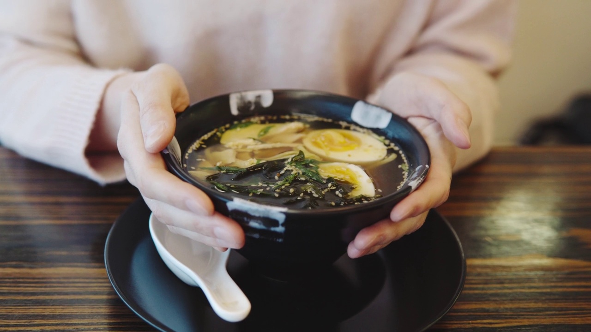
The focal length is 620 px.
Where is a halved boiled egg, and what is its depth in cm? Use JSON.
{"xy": [345, 146], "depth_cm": 43.9}
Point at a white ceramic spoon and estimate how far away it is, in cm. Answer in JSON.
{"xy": [202, 270], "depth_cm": 36.2}
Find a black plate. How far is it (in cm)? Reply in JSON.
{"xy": [305, 296], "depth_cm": 36.2}
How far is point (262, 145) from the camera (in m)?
0.44
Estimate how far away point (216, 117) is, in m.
0.45
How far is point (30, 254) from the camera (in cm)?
40.4
